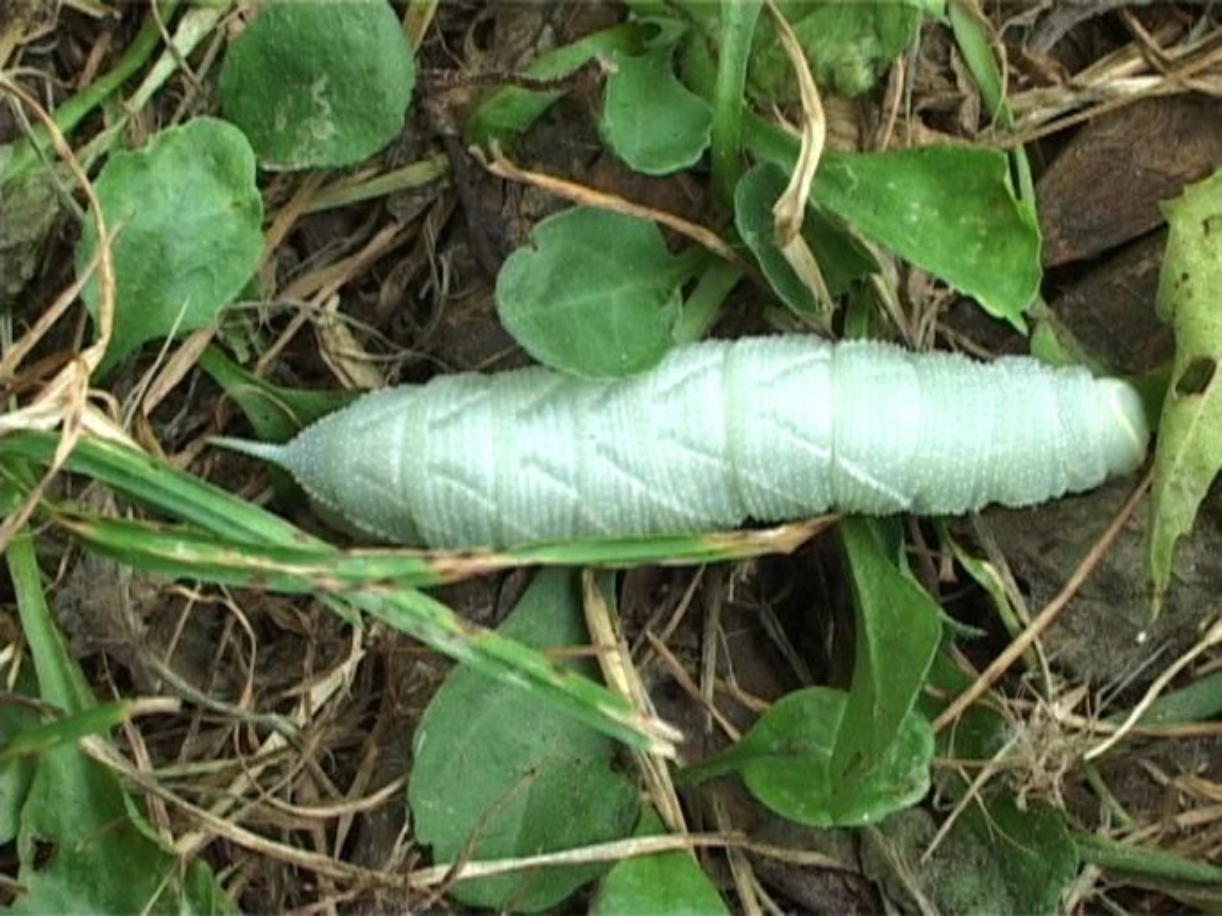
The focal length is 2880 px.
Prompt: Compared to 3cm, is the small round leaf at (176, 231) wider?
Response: No.

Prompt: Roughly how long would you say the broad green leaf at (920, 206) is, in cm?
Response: ~3.2cm.

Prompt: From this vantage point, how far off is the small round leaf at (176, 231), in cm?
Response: ~23.1cm.

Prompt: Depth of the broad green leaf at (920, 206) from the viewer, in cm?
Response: ~22.9cm.

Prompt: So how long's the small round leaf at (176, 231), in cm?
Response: ~2.2cm.

